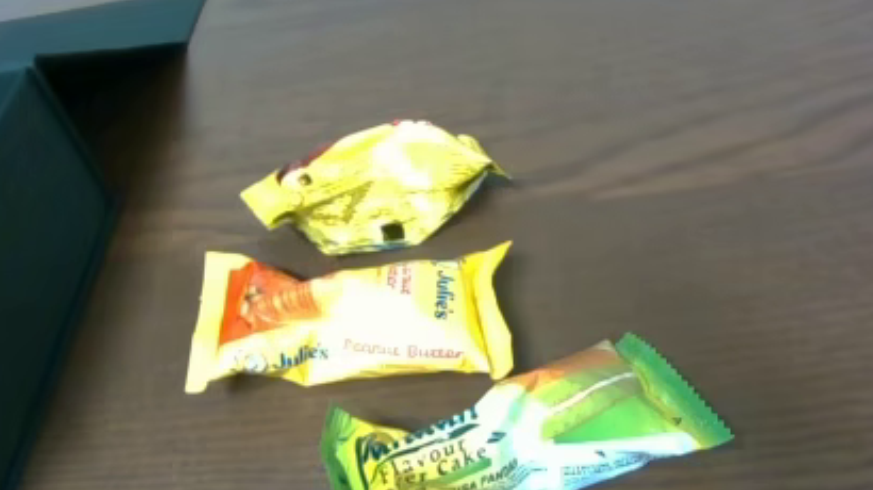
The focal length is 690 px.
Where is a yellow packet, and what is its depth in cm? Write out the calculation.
Position in the image: (392, 318)
Edges: (198, 321), (498, 310)
Apparent size = sqrt((498 - 198)^2 + (321 - 310)^2) = 300 px
Physical size ≈ 11.3 cm
Depth = focal length * physical size / apparent size = 690 * 11.3 / 300 = 26.0 cm
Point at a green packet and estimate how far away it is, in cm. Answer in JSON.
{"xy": [578, 420], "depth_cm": 20.9}
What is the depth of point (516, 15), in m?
0.396
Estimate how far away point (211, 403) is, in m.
0.265
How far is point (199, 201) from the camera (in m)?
0.343
